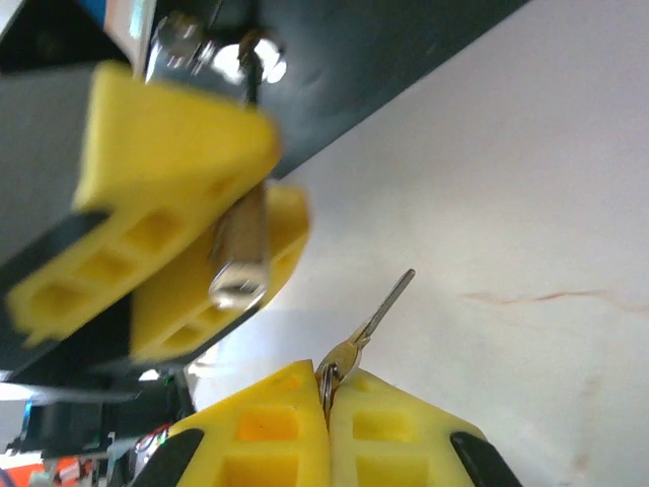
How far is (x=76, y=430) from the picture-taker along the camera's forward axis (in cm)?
37.8

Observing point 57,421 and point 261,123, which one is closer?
point 261,123

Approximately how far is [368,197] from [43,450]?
1.297 feet

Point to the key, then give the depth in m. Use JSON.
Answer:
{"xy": [385, 304], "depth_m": 0.140}

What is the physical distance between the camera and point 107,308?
117 mm

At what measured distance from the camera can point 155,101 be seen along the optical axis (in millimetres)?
78

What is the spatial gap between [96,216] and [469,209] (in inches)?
3.64

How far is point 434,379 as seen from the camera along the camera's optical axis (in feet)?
0.39

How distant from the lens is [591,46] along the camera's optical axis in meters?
0.09

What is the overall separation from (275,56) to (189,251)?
0.07m

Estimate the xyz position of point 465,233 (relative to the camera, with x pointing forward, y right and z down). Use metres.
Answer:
(0.113, 0.041, -0.003)

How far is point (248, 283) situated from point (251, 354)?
0.18m

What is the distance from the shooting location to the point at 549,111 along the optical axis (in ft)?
0.31

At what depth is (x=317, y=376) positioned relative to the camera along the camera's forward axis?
0.08 m

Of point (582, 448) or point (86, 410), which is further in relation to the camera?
point (86, 410)

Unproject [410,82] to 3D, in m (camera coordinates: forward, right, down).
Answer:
(0.139, 0.031, -0.056)

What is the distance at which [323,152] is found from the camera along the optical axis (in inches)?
7.69

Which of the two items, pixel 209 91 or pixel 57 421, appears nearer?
pixel 209 91
